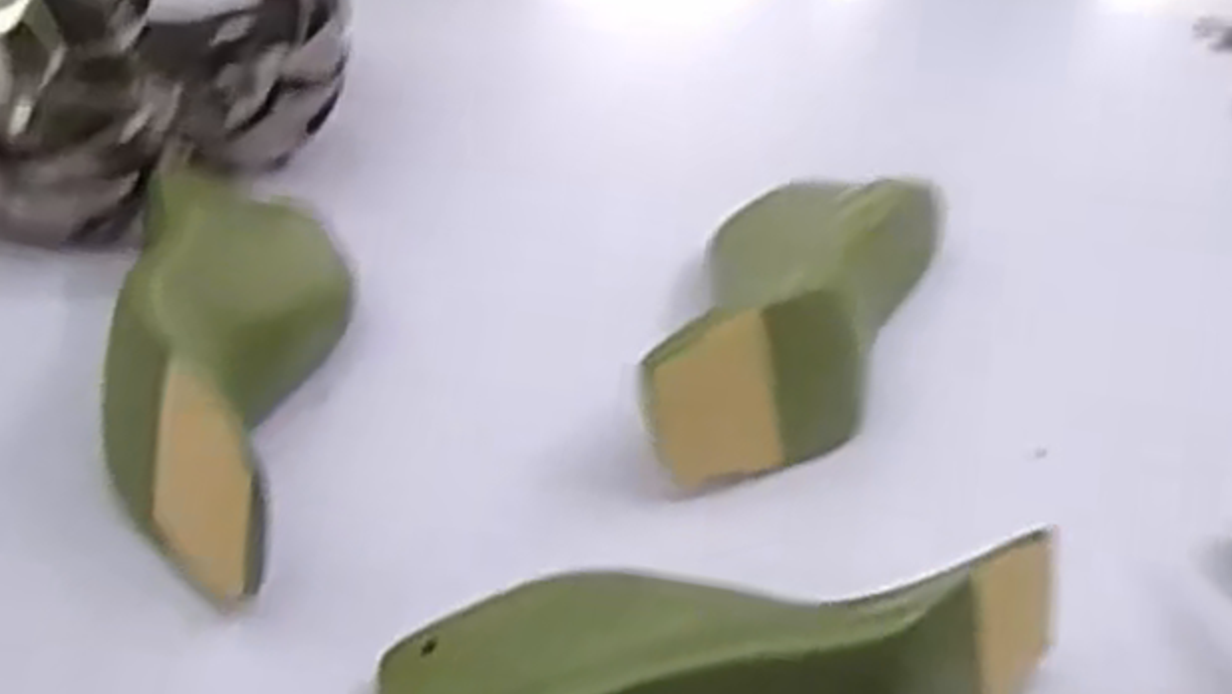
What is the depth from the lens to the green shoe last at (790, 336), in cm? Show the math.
Edges: (840, 182), (702, 492)
Actual size parallel to the image plane ~ 15.0 cm
Apparent size = sqrt((840 - 702)**2 + (492 - 182)**2) = 339 px
Focal length ~ 1390 px
Distance from the camera = focal length * actual size / apparent size = 1390 * 15.0 / 339 = 61.5 cm
